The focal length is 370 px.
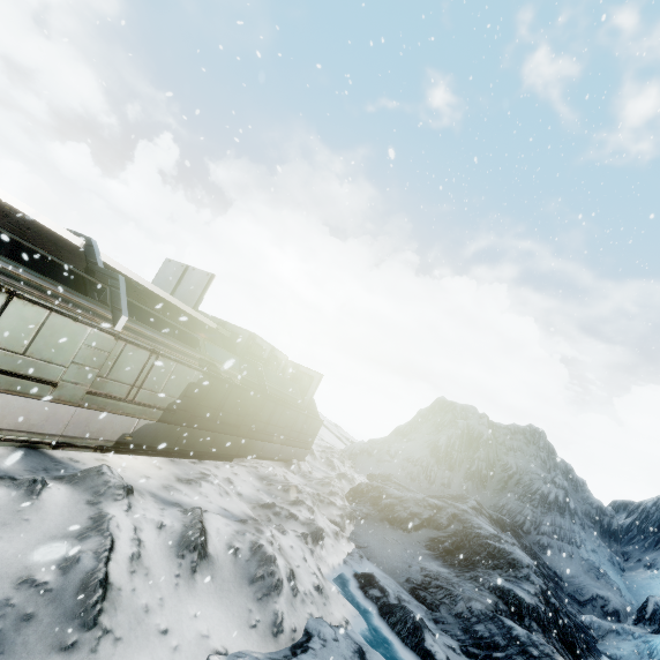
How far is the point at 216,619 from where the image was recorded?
6255mm

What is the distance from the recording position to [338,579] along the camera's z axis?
11274mm

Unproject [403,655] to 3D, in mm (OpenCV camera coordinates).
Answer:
(1765, 7855, 8458)

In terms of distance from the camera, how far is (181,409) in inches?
447

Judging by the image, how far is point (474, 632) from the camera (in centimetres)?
987

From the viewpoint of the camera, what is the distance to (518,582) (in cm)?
1240

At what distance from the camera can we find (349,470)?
30699mm

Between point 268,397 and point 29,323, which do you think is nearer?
point 29,323

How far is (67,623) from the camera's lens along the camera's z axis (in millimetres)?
4672

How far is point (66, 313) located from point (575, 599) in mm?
29181

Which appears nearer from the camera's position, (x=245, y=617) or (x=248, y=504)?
(x=245, y=617)

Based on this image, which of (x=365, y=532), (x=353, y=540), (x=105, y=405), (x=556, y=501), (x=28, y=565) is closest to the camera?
(x=28, y=565)

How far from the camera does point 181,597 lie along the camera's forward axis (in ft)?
20.2

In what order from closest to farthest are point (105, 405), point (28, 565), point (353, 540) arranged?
point (28, 565)
point (105, 405)
point (353, 540)

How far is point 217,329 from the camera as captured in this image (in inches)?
634

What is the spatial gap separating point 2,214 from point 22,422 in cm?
461

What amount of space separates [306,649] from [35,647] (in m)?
4.41

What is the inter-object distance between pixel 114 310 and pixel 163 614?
665 cm

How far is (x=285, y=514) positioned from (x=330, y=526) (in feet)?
9.62

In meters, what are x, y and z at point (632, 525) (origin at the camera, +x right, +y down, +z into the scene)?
(29.30, 19.04, 33.92)

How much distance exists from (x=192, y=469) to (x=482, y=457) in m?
29.0

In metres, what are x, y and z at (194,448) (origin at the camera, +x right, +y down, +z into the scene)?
(-4.55, 4.04, 12.41)

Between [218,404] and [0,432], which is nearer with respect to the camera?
[0,432]
